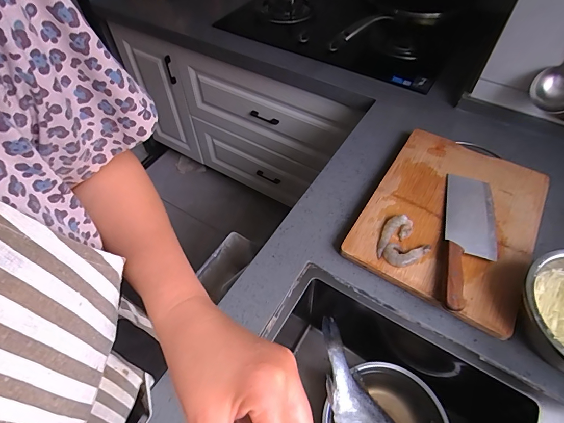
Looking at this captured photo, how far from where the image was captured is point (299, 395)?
207mm

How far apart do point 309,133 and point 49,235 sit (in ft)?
3.14

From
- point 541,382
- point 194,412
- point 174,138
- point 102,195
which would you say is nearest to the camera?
point 194,412

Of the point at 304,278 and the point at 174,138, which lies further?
the point at 174,138

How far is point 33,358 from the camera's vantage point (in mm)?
178

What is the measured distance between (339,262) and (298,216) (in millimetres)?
120

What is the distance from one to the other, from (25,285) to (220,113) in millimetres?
1140

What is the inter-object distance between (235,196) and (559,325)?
137.0 centimetres

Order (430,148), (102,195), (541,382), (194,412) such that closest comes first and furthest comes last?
(194,412) → (102,195) → (541,382) → (430,148)

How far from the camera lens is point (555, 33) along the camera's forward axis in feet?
2.29

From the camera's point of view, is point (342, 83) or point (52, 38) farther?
point (342, 83)

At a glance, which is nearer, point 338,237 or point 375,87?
point 338,237

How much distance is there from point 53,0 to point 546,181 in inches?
30.74

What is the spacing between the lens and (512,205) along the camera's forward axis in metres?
0.61

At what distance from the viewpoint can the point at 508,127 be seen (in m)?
0.73

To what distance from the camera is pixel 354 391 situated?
57.9 cm

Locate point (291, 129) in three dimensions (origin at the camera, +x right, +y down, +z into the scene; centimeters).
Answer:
(3.2, -26.9, 110.0)

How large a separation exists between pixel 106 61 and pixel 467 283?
0.55m

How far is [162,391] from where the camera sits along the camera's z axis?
46.6 centimetres

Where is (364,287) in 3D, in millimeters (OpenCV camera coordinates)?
(136, 125, 556)

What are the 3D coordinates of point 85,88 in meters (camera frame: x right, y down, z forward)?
(-0.135, -0.084, 0.232)

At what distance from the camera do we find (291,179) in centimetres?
130.4

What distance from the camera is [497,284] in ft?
1.71
